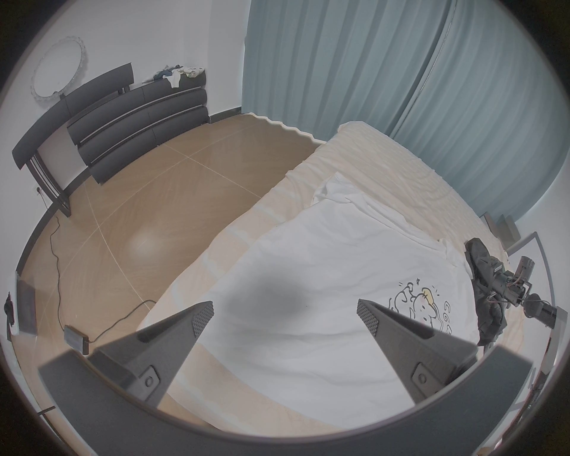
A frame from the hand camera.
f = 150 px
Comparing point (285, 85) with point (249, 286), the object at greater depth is point (285, 85).
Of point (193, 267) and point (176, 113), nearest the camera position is point (193, 267).
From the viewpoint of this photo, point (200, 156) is 101.7 cm away.
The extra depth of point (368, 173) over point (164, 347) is 43.9 cm.
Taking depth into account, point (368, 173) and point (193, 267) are 57.9 cm apart.
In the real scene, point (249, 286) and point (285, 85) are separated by 175.1 cm, point to point.
